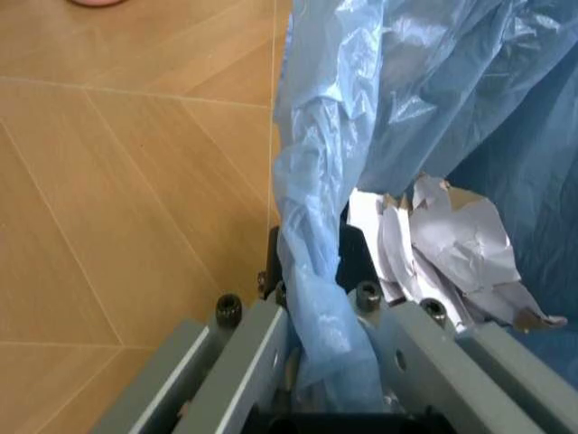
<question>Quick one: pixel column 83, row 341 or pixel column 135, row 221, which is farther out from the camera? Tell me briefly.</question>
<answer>Pixel column 135, row 221, I'd say.</answer>
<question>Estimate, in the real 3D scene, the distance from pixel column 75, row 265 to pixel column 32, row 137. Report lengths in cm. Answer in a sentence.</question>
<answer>I'd say 24.0 cm.</answer>
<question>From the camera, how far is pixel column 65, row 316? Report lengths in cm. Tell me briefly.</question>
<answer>Estimated at 42.6 cm.</answer>
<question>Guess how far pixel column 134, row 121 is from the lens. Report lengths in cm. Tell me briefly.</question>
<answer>Looks like 59.1 cm.</answer>
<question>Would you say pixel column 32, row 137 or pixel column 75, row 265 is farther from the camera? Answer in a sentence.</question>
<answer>I think pixel column 32, row 137.</answer>
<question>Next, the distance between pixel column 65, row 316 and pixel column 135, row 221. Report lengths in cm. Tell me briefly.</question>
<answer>About 14.3 cm apart.</answer>
